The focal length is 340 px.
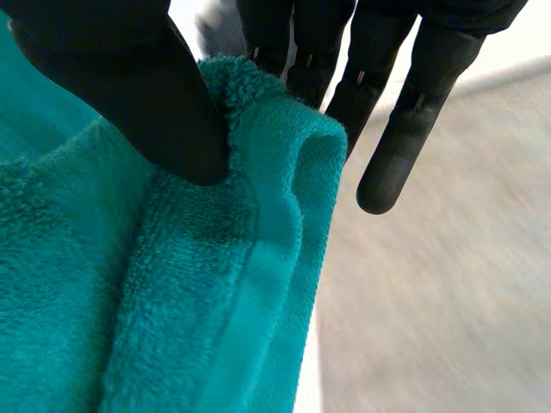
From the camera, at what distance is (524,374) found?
47.8 cm

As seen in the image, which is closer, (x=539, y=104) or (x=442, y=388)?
(x=442, y=388)

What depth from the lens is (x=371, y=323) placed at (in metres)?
0.59

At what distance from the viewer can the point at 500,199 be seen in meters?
0.61

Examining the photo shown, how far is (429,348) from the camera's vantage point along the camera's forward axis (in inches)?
21.19

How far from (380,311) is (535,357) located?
222mm

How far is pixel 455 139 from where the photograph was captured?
0.71 m

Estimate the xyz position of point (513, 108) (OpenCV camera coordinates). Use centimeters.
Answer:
(49.7, -19.6, 69.2)

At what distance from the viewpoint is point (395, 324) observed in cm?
57.5

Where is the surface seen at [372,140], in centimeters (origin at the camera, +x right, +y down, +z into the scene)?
(23.7, -15.0, 80.5)

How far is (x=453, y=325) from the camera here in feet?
1.77

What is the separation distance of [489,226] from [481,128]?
22.8 centimetres

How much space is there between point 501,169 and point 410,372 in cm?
41.0

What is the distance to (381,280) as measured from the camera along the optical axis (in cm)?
62.1

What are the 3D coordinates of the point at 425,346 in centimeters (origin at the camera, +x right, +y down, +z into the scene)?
(24.6, 23.0, 54.2)

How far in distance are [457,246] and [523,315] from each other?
13.9cm

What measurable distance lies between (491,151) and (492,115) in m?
0.09

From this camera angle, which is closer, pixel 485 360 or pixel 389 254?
pixel 485 360

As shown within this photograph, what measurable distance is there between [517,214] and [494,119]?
0.23 m

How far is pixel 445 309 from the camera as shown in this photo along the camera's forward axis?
0.56 metres
